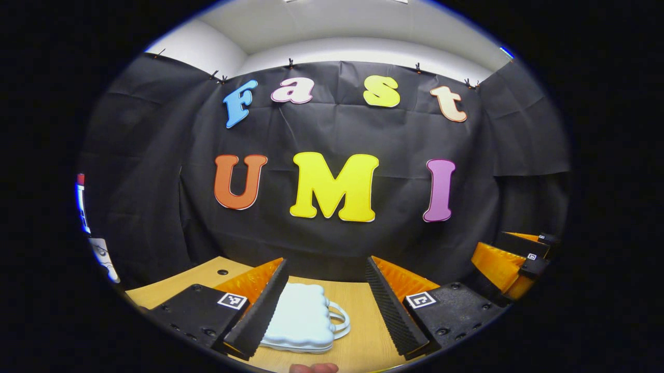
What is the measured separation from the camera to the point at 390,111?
625 mm

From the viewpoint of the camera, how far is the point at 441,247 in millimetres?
565

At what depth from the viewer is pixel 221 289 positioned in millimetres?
67

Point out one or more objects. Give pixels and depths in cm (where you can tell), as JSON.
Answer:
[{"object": "small white suitcase", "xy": [303, 316]}, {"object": "wooden table", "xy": [358, 310], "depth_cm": 42.3}]

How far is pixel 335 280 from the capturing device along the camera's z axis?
621 millimetres

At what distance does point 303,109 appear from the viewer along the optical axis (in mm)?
665

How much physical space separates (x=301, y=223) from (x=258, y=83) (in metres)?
0.912

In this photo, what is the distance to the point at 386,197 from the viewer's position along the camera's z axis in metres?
0.601

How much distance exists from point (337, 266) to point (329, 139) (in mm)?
595

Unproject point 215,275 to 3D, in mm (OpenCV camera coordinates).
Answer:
(-506, 433, 484)

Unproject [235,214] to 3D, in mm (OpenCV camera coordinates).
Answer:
(-447, 139, 671)

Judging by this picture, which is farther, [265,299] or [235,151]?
[235,151]

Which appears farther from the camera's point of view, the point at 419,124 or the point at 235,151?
the point at 235,151

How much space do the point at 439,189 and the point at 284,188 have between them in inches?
25.30

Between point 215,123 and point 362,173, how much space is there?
2.887 feet

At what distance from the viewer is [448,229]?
0.563m

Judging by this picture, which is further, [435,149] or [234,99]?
[234,99]

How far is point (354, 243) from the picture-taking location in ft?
1.988
